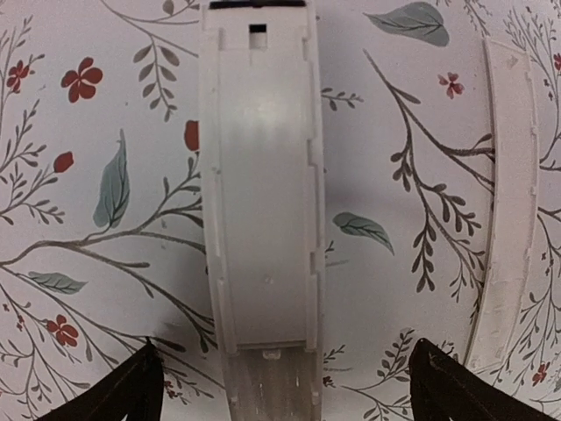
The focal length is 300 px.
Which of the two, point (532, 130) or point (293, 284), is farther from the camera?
point (532, 130)

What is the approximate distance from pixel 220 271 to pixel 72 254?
63 mm

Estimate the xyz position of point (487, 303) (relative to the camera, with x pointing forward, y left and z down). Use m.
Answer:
(0.100, -0.086, 0.039)

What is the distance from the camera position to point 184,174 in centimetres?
8.8

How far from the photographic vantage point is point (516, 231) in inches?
3.89

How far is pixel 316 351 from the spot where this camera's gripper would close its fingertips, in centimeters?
2.3

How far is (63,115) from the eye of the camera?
82 millimetres

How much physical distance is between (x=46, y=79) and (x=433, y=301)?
0.552ft

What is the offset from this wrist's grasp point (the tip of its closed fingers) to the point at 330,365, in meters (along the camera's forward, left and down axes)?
(0.007, -0.017, 0.006)

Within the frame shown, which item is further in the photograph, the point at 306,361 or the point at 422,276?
the point at 422,276

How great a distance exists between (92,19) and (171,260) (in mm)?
92

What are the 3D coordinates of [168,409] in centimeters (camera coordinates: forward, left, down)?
(9.8, 4.6, 8.2)

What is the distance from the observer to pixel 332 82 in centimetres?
8.9

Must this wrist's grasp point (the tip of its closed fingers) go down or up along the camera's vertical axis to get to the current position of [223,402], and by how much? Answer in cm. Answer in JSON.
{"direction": "down", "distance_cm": 2.4}

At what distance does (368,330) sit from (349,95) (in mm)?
82

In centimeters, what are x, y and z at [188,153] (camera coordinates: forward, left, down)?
(8.8, 2.9, -1.7)

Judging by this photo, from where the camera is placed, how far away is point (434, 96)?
9.2cm

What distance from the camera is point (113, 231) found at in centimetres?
8.8

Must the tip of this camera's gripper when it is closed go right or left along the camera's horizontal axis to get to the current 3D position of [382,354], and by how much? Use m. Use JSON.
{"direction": "right", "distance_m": 0.038}

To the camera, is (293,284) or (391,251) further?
(391,251)

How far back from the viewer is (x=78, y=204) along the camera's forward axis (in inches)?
3.39

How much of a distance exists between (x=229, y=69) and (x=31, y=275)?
107 millimetres

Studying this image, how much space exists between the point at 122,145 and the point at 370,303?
9.9cm

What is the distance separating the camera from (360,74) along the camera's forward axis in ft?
0.292

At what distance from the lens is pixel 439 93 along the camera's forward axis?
9.2 centimetres
